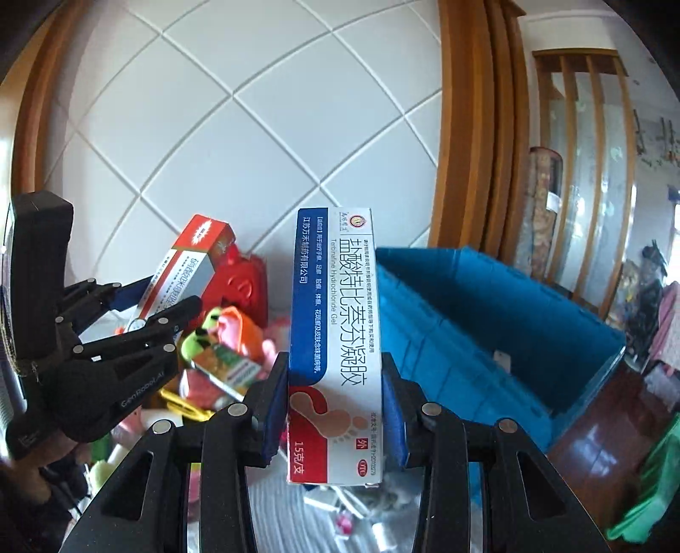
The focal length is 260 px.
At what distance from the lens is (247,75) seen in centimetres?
57.6

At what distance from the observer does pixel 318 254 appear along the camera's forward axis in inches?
5.27

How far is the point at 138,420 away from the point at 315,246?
52.7cm

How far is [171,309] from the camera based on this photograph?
0.149m

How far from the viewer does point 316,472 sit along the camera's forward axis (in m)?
0.093

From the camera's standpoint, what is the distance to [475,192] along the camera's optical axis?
2.706ft

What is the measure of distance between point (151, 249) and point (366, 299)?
85.4 centimetres

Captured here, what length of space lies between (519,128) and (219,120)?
1.185m

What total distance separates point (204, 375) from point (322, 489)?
0.293 m

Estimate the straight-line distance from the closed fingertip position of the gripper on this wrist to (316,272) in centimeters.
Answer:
4.6

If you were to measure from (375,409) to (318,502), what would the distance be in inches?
13.56

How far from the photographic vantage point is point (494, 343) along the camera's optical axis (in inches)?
23.63

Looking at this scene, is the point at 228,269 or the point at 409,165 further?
the point at 409,165

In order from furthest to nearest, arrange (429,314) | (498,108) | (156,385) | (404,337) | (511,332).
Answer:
1. (498,108)
2. (511,332)
3. (404,337)
4. (429,314)
5. (156,385)

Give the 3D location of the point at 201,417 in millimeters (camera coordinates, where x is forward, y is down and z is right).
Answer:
(390, 230, -241)

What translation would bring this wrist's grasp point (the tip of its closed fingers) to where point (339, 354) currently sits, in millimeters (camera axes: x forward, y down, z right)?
(-15, -8, 1)

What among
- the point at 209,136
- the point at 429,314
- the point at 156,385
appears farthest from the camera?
the point at 209,136

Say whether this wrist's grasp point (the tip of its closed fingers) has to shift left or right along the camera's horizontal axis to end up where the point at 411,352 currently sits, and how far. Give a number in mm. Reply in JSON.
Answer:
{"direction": "right", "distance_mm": 104}

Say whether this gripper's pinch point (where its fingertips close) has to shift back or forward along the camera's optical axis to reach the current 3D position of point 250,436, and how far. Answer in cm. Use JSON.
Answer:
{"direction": "back", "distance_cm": 5.8}

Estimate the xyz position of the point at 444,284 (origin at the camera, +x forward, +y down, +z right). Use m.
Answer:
(0.751, -0.017, 0.334)

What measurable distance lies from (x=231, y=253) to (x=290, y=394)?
0.626m

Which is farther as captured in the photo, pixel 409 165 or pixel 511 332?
pixel 409 165

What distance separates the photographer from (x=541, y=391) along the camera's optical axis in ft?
1.434

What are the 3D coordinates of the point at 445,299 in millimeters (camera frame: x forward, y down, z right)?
(769, 27, 344)

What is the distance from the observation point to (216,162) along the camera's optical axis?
67.1cm

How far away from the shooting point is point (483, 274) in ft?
2.131

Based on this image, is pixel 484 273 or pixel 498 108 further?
pixel 498 108
